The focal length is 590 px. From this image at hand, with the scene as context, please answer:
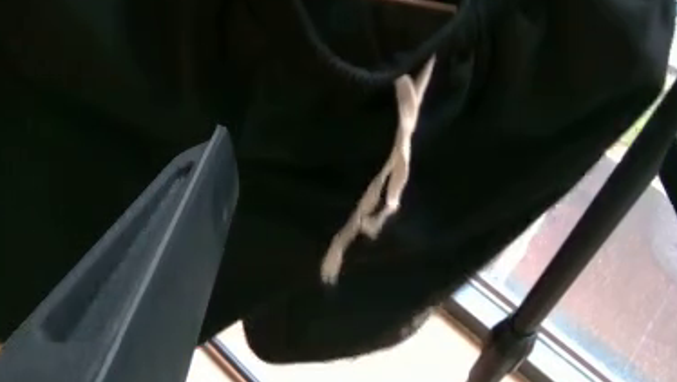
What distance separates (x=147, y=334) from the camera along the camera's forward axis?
0.356 feet

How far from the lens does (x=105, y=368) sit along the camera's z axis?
3.69 inches

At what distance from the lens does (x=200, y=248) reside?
13.9 cm

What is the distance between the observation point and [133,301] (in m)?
0.105

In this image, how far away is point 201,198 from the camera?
14.0 centimetres

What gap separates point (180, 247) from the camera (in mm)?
126

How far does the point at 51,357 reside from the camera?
0.312ft

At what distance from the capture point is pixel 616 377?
1.163 meters

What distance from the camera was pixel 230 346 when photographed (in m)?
1.197
